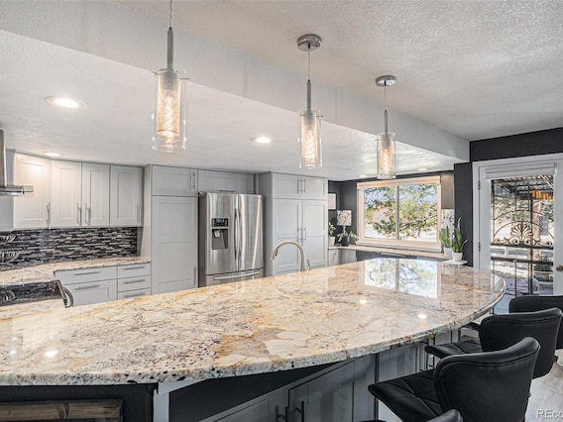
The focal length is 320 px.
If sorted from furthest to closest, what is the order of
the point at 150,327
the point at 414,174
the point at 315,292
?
the point at 414,174 → the point at 315,292 → the point at 150,327

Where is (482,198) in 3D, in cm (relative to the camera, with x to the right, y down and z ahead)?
(241, -15, 382)

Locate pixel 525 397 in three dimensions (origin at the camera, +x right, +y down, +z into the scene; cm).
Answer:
(83, 63, 108)

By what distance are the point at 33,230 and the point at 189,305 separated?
337 cm

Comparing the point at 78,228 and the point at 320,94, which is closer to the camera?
the point at 320,94

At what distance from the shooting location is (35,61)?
135cm

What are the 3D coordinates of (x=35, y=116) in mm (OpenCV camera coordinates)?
(-1580, -608, 2063)

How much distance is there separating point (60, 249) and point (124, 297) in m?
1.02

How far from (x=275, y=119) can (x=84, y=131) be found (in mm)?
1476

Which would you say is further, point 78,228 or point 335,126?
point 78,228

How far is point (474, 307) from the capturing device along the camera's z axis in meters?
1.38

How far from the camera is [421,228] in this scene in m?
5.30

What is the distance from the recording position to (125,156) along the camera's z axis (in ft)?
11.2

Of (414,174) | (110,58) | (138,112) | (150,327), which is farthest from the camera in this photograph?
(414,174)

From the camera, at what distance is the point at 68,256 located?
3951mm

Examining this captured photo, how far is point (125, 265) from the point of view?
375 cm

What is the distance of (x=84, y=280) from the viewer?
3.49 m

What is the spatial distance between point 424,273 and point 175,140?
6.04 ft

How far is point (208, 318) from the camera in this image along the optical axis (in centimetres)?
121

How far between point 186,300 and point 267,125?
4.39ft

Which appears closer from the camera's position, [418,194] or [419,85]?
[419,85]

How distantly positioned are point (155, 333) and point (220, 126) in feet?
5.32

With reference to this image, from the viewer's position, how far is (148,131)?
2444mm
